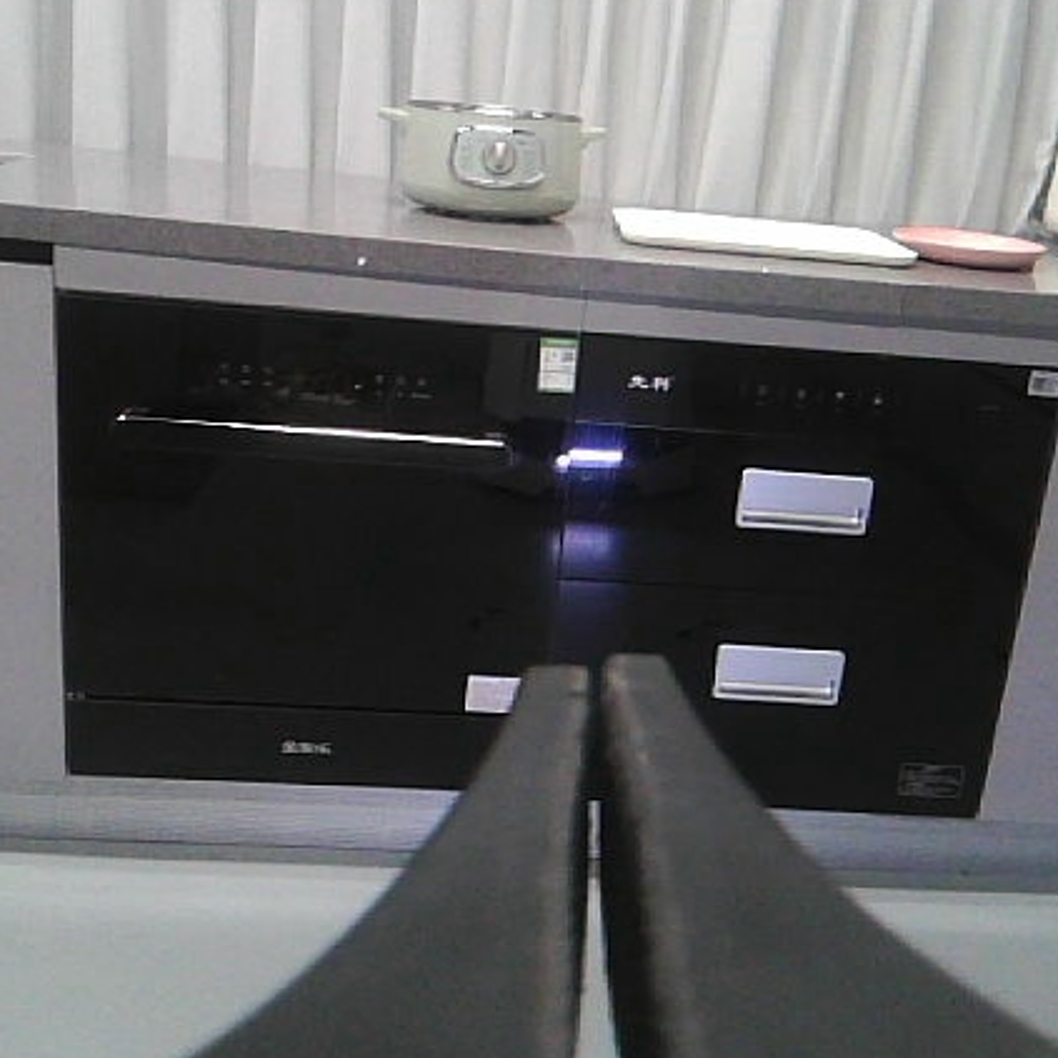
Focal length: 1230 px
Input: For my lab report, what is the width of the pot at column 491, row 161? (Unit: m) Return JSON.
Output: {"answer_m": 0.14}
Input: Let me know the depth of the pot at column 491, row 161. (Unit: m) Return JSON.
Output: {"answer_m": 1.54}
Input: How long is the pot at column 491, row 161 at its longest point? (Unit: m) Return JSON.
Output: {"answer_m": 0.23}
